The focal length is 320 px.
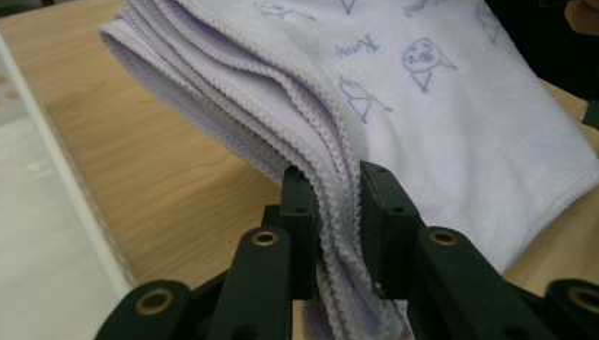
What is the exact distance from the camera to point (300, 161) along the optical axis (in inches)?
3.41

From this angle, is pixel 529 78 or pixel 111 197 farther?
pixel 111 197

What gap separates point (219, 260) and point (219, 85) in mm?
154

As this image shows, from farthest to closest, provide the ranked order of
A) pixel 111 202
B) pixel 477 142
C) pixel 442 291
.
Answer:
pixel 111 202
pixel 477 142
pixel 442 291

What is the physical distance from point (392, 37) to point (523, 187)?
9.3 centimetres

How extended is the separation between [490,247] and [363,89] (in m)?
0.078

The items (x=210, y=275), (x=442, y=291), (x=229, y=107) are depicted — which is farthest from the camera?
(x=210, y=275)

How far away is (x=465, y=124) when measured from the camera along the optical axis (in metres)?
0.141

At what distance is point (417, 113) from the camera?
0.132 meters

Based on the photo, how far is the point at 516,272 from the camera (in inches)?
8.39

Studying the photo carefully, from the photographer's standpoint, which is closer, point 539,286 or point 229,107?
point 229,107

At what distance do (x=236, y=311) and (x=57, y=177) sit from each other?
26.3 cm

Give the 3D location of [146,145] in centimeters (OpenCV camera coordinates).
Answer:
(-13.1, -2.1, 27.0)

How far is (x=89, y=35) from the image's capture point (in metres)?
0.365

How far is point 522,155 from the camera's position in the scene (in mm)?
150

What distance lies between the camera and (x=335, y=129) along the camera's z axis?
0.091m

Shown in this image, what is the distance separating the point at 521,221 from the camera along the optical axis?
0.130 metres

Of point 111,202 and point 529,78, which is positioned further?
point 111,202

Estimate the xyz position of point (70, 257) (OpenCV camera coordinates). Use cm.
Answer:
(-15.1, 5.8, 20.8)

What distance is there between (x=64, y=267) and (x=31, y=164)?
0.103 meters

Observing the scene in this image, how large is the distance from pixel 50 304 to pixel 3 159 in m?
0.138

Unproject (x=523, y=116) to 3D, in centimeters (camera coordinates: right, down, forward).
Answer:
(11.5, -2.8, 16.1)

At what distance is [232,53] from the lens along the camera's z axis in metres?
0.093
